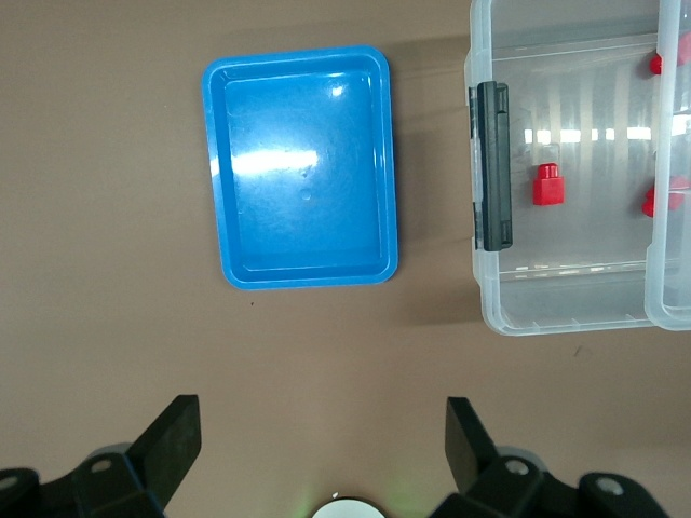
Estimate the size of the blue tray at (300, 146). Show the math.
Actual size ~ 33.0 cm
Edges: (294, 52), (307, 286)
Size in the image = sqrt((307 - 294)**2 + (286 - 52)**2) = 234 px
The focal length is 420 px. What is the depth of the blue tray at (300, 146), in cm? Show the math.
Depth = focal length * actual size / size in the image = 420 * 33.0 / 234 = 59.2 cm
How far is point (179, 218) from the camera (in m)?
0.649
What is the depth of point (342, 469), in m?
0.715
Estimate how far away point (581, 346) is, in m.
0.656
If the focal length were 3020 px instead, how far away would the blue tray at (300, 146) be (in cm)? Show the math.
Depth = focal length * actual size / size in the image = 3020 * 33.0 / 234 = 425.9 cm
